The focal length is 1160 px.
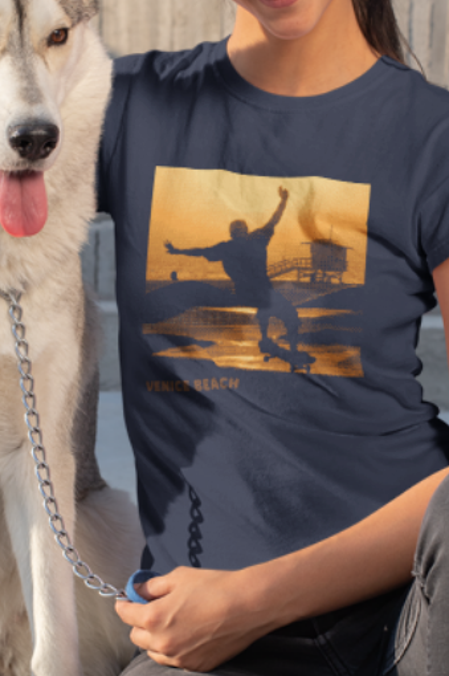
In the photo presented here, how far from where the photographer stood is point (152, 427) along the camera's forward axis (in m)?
1.66

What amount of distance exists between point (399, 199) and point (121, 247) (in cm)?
43

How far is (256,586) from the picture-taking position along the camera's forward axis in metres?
1.42

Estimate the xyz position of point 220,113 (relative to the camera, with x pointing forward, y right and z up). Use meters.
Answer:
(1.70, -0.01, 0.33)

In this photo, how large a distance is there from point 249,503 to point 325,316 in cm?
27

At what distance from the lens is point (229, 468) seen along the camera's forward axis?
1.58 meters

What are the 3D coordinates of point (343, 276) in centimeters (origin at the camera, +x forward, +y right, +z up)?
(160, 16, 8)

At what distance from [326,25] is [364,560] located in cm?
77

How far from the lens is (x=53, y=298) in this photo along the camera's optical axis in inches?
72.6

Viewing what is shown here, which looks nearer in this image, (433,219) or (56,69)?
(433,219)

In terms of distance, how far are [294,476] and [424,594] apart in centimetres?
30

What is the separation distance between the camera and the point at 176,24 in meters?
5.73

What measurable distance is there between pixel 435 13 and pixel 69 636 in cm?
423

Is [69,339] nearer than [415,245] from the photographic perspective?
No

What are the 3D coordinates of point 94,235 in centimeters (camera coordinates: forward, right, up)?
(498, -56, 44)

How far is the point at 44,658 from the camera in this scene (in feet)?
5.89

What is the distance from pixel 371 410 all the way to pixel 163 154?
1.62ft

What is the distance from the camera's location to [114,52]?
19.4ft

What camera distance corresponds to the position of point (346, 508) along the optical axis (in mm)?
1532

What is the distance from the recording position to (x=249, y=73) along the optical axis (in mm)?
1727

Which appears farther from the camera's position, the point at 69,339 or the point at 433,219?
the point at 69,339
